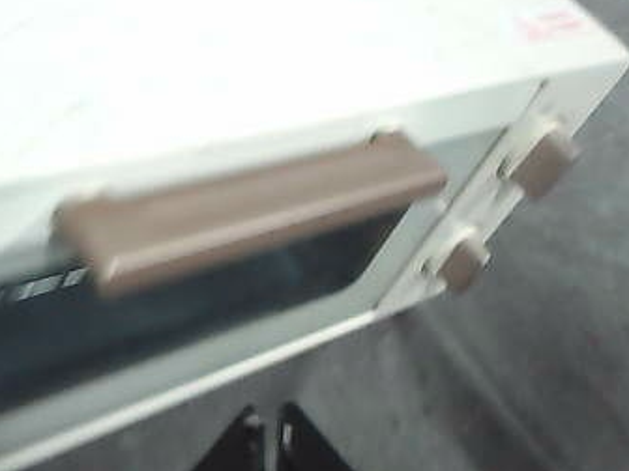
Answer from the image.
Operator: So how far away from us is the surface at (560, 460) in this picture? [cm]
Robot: The depth is 49.9 centimetres.
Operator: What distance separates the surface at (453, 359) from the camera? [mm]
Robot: Somewhere near 520 millimetres.
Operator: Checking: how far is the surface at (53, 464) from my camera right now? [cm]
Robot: 37.8 centimetres.
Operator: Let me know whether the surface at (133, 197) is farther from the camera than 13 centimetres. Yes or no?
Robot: Yes
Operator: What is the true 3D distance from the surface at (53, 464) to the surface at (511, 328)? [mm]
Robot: approx 307 millimetres
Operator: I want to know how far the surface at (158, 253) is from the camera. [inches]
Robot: Roughly 8.9 inches from the viewpoint.
